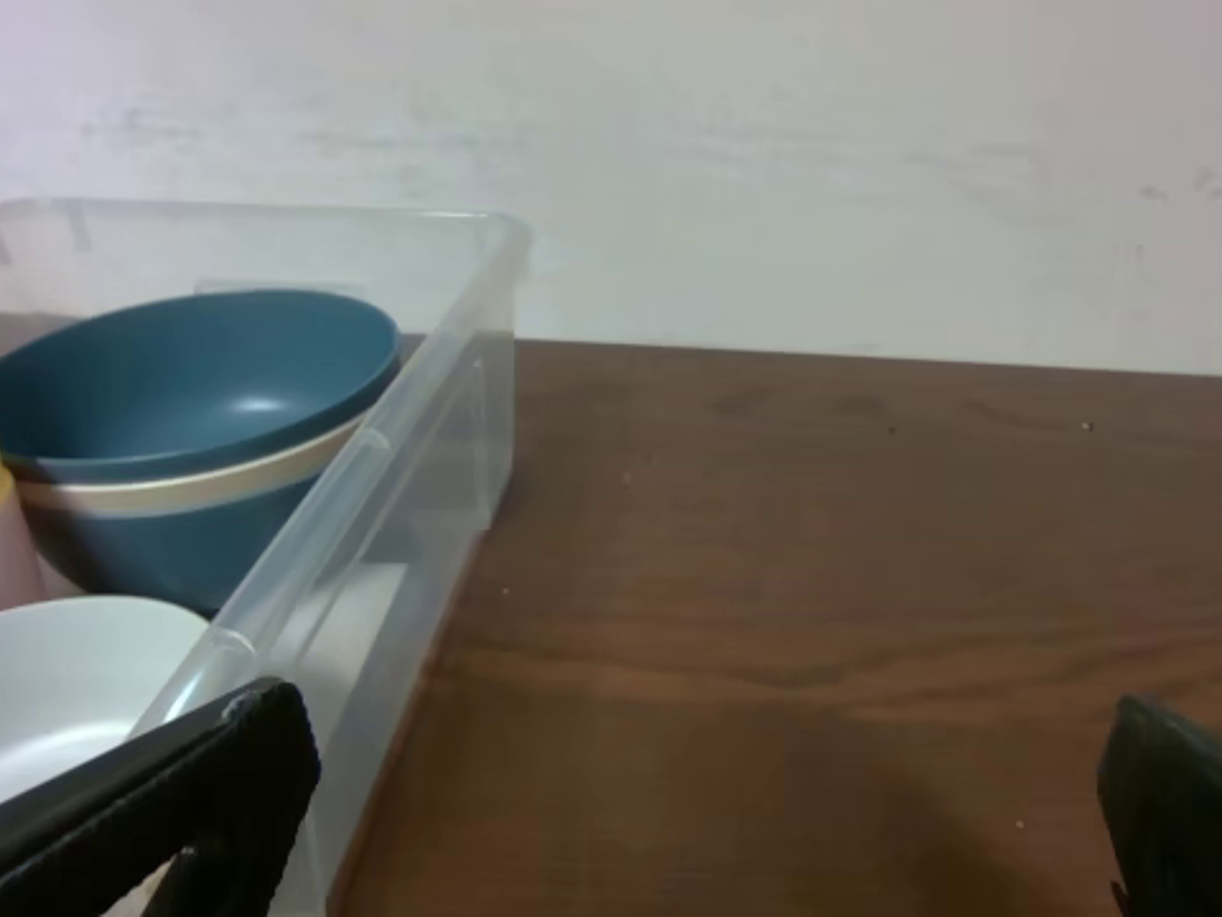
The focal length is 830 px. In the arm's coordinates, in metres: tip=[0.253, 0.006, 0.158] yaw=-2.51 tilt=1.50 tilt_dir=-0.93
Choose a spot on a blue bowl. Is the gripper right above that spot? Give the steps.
Blue bowl: pixel (182, 383)
Spot straight below the gripper: below the picture
Error right in the picture ≈ -0.250 m
Error up in the picture ≈ 0.291 m
Picture right, in the arm's axes = (cos(yaw), sin(yaw)) = (cos(-2.51), sin(-2.51)) = (-0.807, -0.590)
Picture up, in the arm's axes = (-sin(yaw), cos(yaw)) = (0.590, -0.807)
Move = error right * picture right + error up * picture up = -0.250 * (-0.807, -0.590) + 0.291 * (0.590, -0.807) = (0.373, -0.087) m
Goal = tip + move = (0.253, 0.006) + (0.373, -0.087) = (0.626, -0.081) m
Length of the move = sqrt(0.373^2 + (-0.087)^2) = 0.383 m
Lined up (within 0.02 m)? 0.383 >= 0.02, so no
